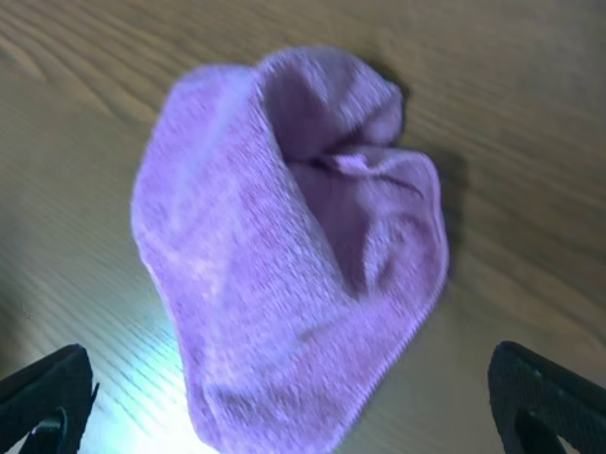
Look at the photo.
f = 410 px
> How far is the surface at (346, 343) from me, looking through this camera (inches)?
Around 9.3 inches
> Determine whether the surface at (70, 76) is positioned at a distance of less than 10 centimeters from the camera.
No
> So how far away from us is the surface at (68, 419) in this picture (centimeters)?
Around 8.5 centimeters
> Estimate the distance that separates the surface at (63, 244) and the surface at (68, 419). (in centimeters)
Around 23.8 centimeters
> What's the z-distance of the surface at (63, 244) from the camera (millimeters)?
Around 287 millimeters
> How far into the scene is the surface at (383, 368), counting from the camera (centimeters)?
Around 23.3 centimeters
